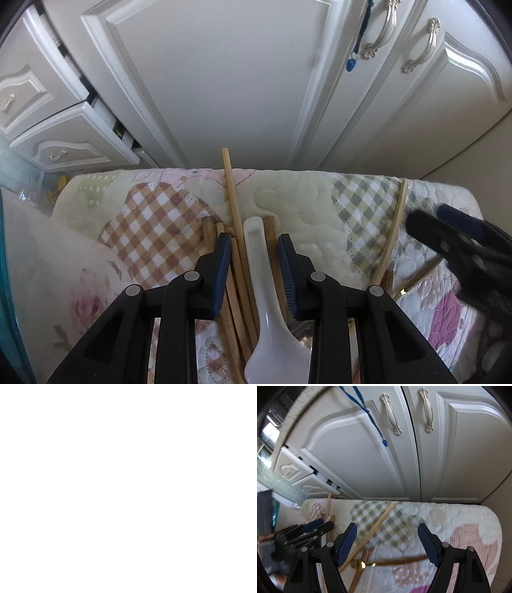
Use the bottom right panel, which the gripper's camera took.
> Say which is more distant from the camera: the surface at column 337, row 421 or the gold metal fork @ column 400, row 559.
surface at column 337, row 421
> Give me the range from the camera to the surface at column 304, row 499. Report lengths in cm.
68
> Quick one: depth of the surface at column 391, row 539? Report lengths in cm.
14
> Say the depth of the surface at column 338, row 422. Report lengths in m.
0.16
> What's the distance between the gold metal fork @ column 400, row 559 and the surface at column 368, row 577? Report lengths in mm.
65
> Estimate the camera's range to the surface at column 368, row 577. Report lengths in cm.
12
